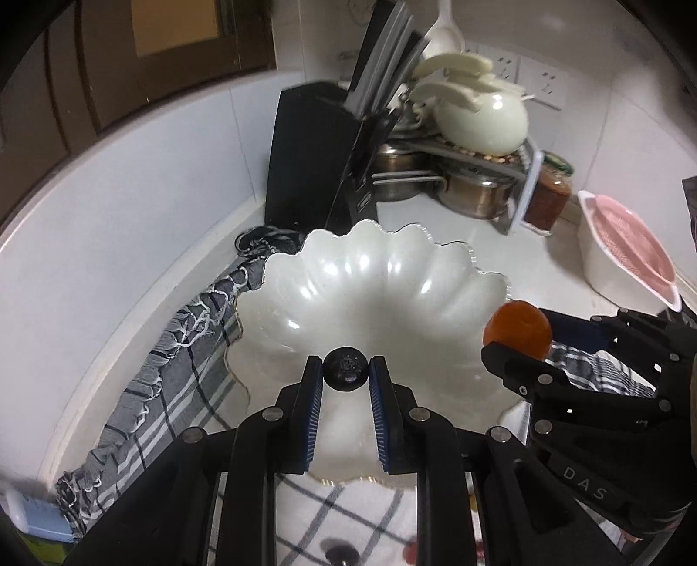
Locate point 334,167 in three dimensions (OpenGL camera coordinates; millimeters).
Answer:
(-13, 144, -277)

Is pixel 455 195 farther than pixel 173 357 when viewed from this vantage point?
Yes

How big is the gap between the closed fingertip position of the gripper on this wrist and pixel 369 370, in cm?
1.5

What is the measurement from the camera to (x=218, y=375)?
10.60 inches

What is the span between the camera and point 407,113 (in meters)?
0.352

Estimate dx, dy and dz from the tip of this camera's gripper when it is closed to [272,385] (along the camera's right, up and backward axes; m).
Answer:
(-0.066, -0.046, -0.096)

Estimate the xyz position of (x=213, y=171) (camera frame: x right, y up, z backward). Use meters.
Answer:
(-0.182, 0.172, -0.309)

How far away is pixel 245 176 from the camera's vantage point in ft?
1.210

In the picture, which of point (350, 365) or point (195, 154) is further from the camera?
point (195, 154)

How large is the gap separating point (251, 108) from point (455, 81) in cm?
30.0

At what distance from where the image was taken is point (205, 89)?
0.866ft

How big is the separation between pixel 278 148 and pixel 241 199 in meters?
0.128

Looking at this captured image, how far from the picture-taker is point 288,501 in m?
0.188

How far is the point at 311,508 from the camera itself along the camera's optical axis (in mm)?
184

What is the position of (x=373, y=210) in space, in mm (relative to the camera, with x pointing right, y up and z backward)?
(41, 128, -383)

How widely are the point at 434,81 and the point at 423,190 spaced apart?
255 millimetres

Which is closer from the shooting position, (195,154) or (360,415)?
(360,415)

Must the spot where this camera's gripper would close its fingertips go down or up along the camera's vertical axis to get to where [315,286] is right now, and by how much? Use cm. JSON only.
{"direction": "up", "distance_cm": 4.6}

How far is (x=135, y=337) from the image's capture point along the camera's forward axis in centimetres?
25.6

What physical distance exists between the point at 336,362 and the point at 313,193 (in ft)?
0.844

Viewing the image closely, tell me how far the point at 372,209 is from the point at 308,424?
0.353 m

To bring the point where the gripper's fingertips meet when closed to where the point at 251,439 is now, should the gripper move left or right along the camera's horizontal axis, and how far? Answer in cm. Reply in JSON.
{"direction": "left", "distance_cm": 2.5}

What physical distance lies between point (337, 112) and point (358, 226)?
139 millimetres

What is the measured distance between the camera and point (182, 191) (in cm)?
27.8

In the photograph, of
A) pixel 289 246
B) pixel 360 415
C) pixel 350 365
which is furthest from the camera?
pixel 289 246

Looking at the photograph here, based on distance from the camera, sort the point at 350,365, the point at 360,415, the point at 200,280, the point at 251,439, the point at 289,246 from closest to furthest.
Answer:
the point at 251,439 → the point at 350,365 → the point at 360,415 → the point at 200,280 → the point at 289,246

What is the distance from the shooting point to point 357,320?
30.1cm
